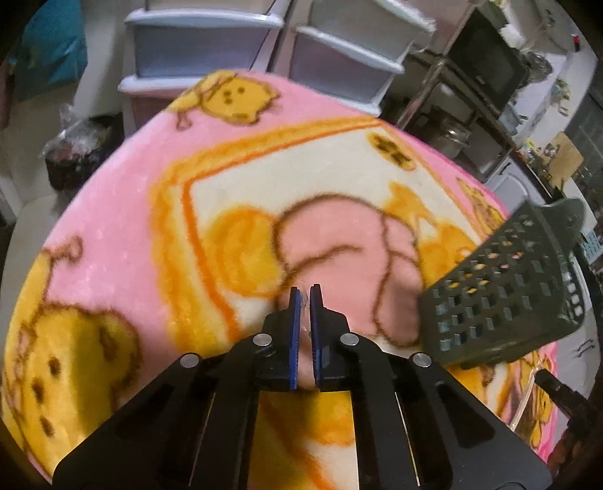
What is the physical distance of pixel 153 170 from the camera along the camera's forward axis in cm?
16.3

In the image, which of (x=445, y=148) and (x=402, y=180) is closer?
(x=402, y=180)

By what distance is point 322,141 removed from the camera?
0.883 feet

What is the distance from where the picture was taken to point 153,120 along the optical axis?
201 millimetres

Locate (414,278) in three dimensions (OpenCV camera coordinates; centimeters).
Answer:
(10.0, 3.3, 18.5)

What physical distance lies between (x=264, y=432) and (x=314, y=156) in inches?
9.75

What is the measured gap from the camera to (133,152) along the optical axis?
0.165m

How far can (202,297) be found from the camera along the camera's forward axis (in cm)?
12.3

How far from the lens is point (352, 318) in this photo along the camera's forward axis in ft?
0.478

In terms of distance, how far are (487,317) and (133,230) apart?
0.234 meters

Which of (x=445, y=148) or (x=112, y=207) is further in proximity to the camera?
(x=445, y=148)

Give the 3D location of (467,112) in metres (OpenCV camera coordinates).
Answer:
(1.163, -0.895, 1.127)

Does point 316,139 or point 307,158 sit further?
point 316,139

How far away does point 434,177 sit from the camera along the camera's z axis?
33.7cm

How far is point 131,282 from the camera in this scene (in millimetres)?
110

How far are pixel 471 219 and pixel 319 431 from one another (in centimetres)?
37.1

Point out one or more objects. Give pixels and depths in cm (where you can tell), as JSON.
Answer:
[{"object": "microwave", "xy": [485, 63]}, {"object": "pink cartoon blanket", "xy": [150, 181], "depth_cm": 15.5}, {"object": "dark green perforated utensil basket", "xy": [505, 286]}]

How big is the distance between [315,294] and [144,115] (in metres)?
0.562
